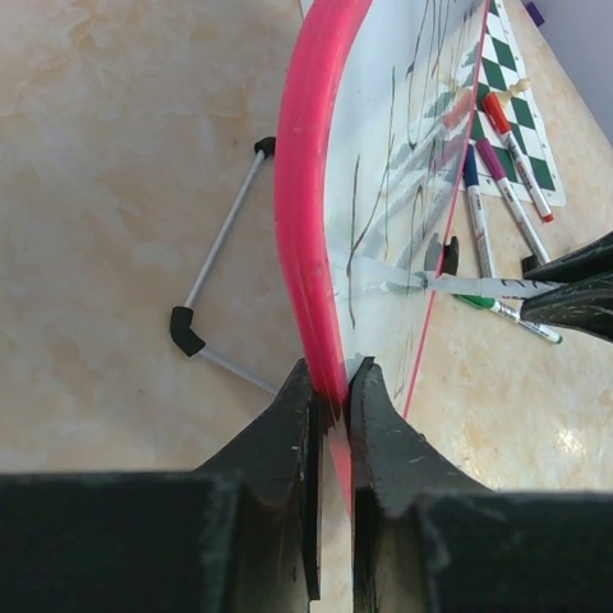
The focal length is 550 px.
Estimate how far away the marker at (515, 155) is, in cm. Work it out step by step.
True size ≈ 14.1 cm
Opposite edges: (486, 96), (549, 221)
Size in the image = √((549 - 486)² + (221 - 96)²) = 140 px
Distance from the camera = focal length × true size / size in the image = 550 × 14.1 / 140 = 55.4 cm
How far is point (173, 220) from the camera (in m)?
0.297
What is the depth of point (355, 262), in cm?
12.6
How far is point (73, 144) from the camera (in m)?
0.275
